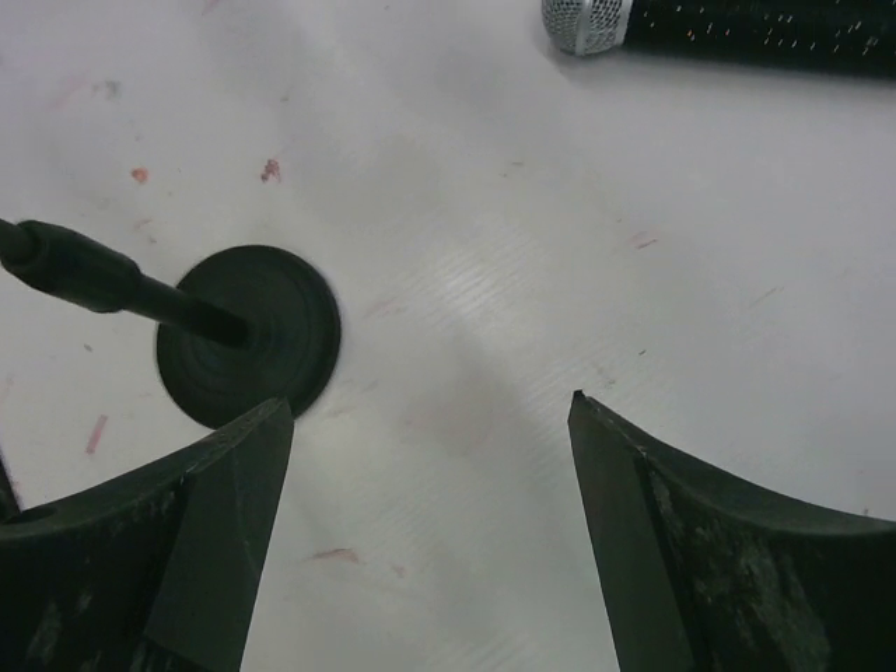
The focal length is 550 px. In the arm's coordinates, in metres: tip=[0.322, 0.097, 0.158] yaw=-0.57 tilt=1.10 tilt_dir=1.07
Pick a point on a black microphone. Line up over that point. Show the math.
Black microphone: at (816, 34)
Going straight down, the gripper lands at: (481, 437)
Error right in the picture ~ 0.181 m
Error up in the picture ~ 0.198 m
Picture right, in the arm's axes = (cos(yaw), sin(yaw)) = (cos(-0.57), sin(-0.57)) = (0.842, -0.540)
Picture up, in the arm's axes = (-sin(yaw), cos(yaw)) = (0.540, 0.842)
Move = error right * picture right + error up * picture up = 0.181 * (0.842, -0.540) + 0.198 * (0.540, 0.842) = (0.259, 0.069) m
Goal = tip + move = (0.322, 0.097) + (0.259, 0.069) = (0.581, 0.166) m
Distance to move = sqrt(0.259**2 + 0.069**2) = 0.268 m
Lined up before the move (within 0.02 m)? 0.268 >= 0.02, so no
